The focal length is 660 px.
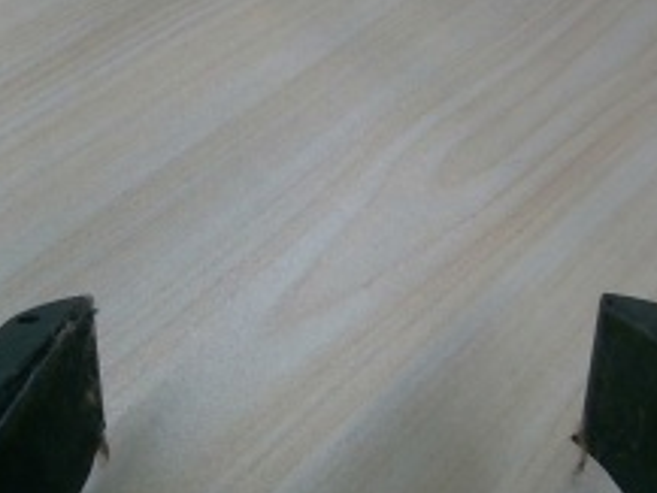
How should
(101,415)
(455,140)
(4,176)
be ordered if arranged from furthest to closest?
1. (455,140)
2. (4,176)
3. (101,415)

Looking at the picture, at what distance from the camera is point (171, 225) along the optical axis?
13.3 cm

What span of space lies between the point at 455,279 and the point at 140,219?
0.215 feet

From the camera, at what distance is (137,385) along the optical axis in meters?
0.115

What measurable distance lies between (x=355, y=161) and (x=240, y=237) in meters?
0.033

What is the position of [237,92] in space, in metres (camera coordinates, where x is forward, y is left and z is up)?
(0.154, 0.021, 0.036)

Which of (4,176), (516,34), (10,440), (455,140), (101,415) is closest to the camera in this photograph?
(10,440)

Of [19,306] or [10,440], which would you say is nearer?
[10,440]

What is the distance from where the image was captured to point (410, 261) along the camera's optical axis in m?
0.137

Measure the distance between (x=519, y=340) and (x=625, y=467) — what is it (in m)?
0.046

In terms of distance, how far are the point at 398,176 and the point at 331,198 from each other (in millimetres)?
16

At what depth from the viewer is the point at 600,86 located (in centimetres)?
17.1

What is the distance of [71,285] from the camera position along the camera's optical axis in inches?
4.85

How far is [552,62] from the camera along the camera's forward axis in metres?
0.173

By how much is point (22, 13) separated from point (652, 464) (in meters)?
0.161

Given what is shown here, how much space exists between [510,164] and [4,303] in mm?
111

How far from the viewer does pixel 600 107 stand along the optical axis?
0.167 m

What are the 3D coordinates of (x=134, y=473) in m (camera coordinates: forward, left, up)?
(0.107, 0.033, -0.038)

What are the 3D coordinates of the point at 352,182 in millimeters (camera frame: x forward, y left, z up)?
(145, -5, 14)

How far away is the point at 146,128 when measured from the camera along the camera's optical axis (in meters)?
0.145

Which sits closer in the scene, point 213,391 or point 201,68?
point 213,391

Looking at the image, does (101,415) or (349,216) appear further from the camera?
(349,216)

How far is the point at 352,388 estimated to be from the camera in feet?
0.395
